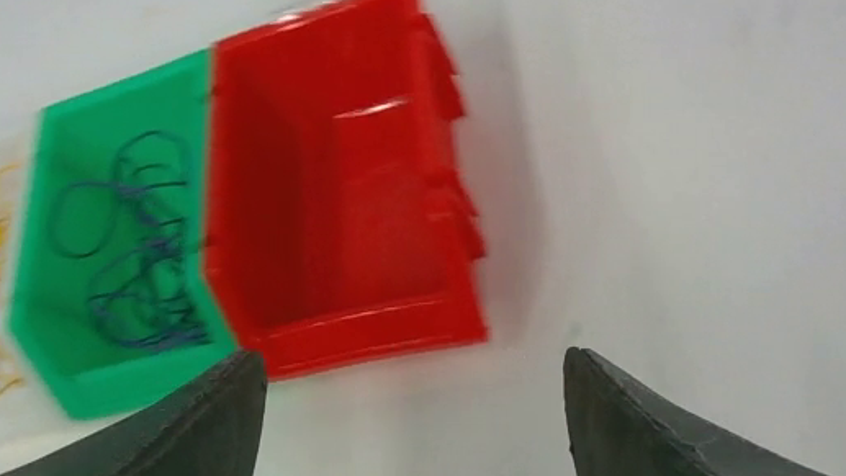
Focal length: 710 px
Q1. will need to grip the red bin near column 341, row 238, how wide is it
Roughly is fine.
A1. 121 millimetres

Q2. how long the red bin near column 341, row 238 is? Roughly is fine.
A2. 182 millimetres

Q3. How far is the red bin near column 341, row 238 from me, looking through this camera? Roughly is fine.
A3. 403 millimetres

